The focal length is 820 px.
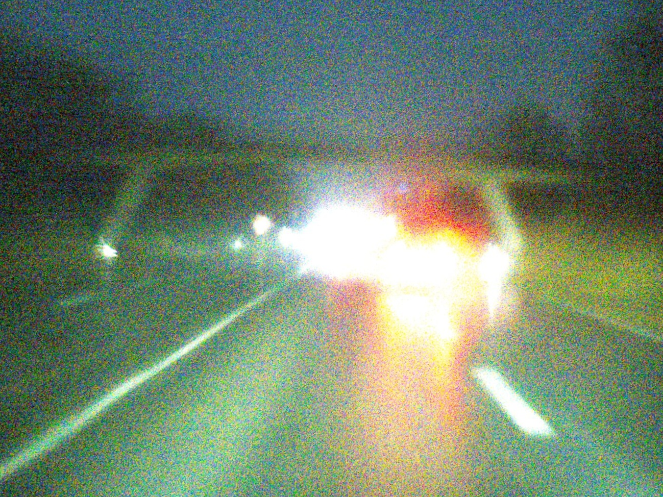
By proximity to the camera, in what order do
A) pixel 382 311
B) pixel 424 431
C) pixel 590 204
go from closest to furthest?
pixel 424 431
pixel 382 311
pixel 590 204

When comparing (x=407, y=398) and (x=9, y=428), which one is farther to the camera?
(x=407, y=398)

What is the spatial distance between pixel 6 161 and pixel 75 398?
30458 millimetres

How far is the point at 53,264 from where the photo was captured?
111 ft

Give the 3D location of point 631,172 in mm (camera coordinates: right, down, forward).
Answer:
(13608, -3267, 36705)

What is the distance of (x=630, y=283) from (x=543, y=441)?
67.2 feet

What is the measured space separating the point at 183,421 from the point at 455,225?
15.3 meters

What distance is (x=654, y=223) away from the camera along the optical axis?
29.9 metres

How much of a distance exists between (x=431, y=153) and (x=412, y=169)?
7.16 feet

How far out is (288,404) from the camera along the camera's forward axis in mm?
7495

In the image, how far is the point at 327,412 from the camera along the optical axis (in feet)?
23.7

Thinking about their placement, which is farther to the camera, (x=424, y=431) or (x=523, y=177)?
(x=523, y=177)

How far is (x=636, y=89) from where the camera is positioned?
120 feet

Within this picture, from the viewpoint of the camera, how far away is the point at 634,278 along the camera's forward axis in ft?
86.2

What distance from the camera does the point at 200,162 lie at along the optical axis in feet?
154

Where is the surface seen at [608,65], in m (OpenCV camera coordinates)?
(12.78, -8.09, 37.35)

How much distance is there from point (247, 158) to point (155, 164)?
17.0 feet

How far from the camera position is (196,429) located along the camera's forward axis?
6610mm

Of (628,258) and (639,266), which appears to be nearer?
(639,266)

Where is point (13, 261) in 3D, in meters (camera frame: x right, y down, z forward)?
(-11.62, 0.43, 30.89)

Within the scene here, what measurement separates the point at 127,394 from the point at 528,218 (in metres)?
50.3

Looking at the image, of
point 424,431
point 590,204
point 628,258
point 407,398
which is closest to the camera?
point 424,431

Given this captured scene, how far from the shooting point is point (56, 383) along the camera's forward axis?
880 cm
